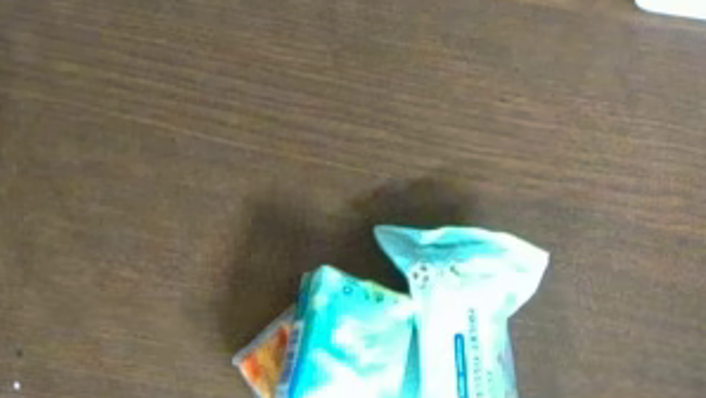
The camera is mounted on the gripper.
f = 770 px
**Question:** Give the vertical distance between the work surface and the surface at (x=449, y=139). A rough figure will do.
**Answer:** Its height is 0in.

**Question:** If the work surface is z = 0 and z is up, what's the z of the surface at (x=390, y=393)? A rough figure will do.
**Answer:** It's 2in up.

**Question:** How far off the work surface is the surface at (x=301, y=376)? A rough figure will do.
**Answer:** It's 2in up.

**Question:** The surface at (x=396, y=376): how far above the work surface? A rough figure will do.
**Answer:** Its height is 2in.

